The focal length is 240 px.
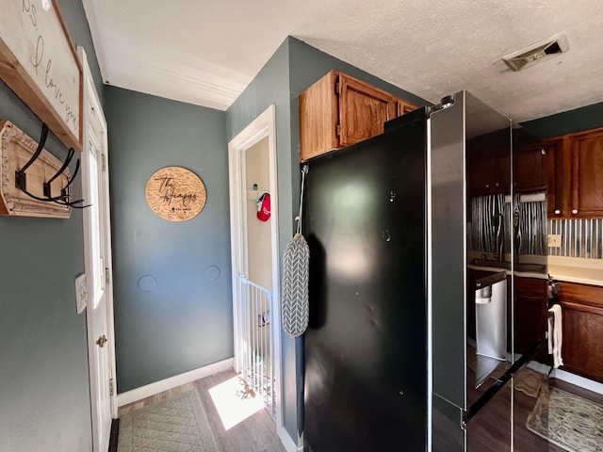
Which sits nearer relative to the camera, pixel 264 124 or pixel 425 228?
pixel 425 228

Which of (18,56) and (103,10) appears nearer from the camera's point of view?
(18,56)

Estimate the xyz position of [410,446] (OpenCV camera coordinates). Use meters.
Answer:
(0.41, 0.83, 0.89)

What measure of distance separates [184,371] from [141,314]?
0.68 meters

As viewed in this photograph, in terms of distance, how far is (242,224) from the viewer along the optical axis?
7.85ft

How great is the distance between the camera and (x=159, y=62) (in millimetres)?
1683

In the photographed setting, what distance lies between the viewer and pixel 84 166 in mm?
1075

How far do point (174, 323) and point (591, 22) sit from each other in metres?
3.54

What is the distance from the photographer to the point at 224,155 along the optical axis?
7.90ft

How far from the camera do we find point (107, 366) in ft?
5.65

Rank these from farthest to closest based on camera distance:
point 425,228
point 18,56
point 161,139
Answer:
point 161,139
point 425,228
point 18,56

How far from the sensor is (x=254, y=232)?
2695mm

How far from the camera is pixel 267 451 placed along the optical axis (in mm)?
1572

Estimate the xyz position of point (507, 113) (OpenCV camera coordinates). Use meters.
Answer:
(2.27, -1.24, 2.62)

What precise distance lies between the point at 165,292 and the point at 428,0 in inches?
107

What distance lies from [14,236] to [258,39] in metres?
1.55

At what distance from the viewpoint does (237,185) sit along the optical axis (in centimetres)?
236

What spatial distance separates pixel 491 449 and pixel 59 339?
59.8 inches

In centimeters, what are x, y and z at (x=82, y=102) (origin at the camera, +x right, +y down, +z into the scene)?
(-81, -46, 88)

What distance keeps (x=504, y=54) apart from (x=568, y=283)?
2.10m

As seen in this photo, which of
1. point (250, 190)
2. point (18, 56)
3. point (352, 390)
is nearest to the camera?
point (18, 56)

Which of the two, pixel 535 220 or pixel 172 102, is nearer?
pixel 535 220

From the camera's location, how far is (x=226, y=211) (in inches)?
95.7
